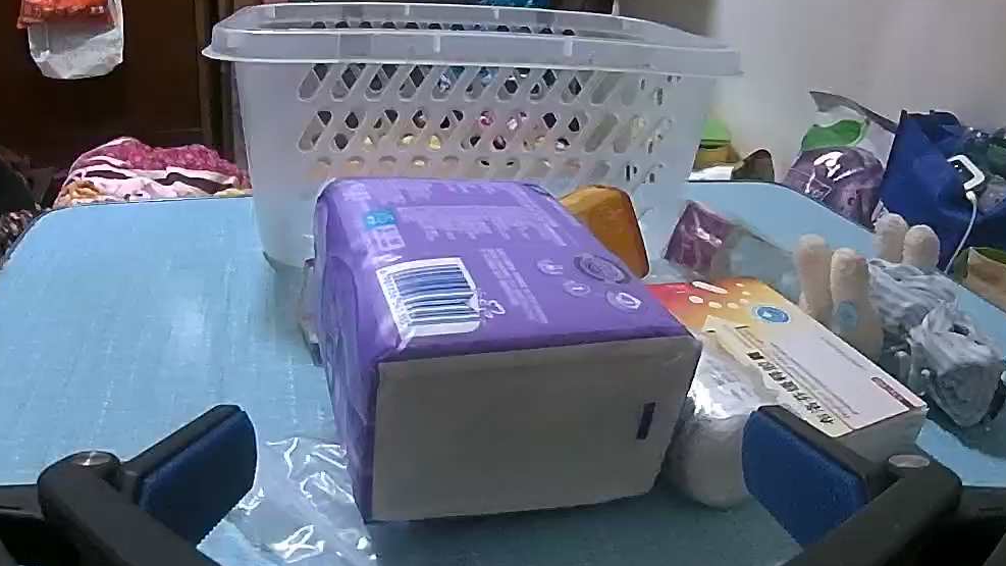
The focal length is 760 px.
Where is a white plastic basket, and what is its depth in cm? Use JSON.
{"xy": [466, 108], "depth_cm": 37.7}
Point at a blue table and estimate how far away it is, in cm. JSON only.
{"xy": [140, 322], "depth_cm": 33.9}
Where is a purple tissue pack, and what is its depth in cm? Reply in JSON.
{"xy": [498, 332], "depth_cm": 19.9}
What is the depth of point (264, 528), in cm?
22.0
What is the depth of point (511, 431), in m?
0.21
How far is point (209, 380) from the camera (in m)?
0.30
